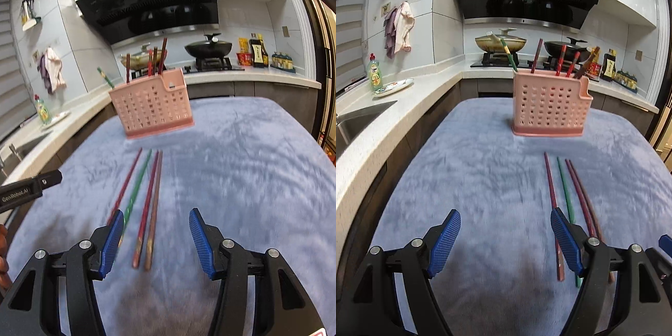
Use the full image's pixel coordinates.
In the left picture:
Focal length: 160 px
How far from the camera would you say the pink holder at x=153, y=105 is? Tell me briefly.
Looking through the camera, the pink holder at x=153, y=105 is about 358 millimetres away.
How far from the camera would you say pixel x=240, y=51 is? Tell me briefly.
Looking through the camera, pixel x=240, y=51 is about 950 millimetres away.
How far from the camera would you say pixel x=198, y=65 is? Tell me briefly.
Looking through the camera, pixel x=198, y=65 is about 910 millimetres away.
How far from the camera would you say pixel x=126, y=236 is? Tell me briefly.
Looking through the camera, pixel x=126, y=236 is about 197 millimetres away.
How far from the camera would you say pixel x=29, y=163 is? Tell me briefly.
Looking through the camera, pixel x=29, y=163 is about 334 millimetres away.
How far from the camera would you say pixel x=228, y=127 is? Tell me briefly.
Looking through the camera, pixel x=228, y=127 is about 354 millimetres away.
